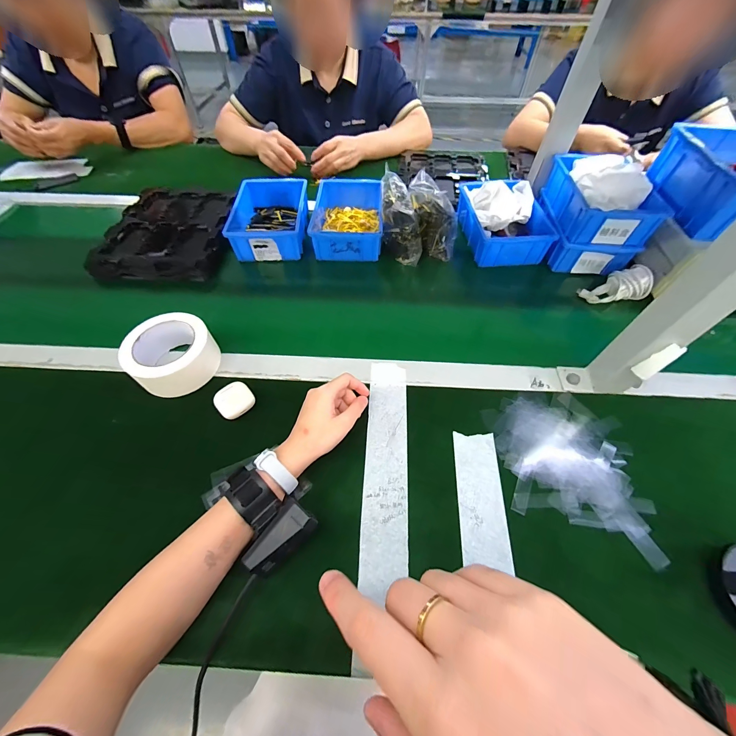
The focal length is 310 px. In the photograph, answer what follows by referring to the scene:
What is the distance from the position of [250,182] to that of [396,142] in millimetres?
440

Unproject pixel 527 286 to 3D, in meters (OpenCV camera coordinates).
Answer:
(0.346, -0.178, 0.681)

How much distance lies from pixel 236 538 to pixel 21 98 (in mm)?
1496

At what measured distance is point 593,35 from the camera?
488mm

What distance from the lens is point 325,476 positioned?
0.380 m

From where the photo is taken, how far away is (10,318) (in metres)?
0.966

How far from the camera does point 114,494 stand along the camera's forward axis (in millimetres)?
392

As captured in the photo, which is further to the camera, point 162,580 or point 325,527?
point 325,527

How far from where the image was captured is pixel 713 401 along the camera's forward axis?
453mm

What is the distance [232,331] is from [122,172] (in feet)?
1.882

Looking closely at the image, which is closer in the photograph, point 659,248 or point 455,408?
point 455,408

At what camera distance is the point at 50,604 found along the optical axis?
0.333 metres

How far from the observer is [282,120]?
3.158ft

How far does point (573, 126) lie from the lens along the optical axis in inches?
22.78

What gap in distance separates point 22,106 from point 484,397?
1.536 meters

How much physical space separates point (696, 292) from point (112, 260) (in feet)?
2.879

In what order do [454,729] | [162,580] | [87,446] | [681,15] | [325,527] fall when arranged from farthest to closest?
[681,15] > [87,446] > [325,527] > [162,580] > [454,729]

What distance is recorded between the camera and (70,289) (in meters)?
1.016

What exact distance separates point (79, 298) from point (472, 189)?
1.221 meters

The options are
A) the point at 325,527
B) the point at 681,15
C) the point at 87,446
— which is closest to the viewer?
the point at 325,527

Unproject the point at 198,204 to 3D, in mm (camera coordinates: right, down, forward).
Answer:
(-383, -369, 708)

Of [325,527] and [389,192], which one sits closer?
[325,527]

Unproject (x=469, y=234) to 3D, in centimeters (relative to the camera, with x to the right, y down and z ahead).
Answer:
(20.6, -27.1, 63.7)
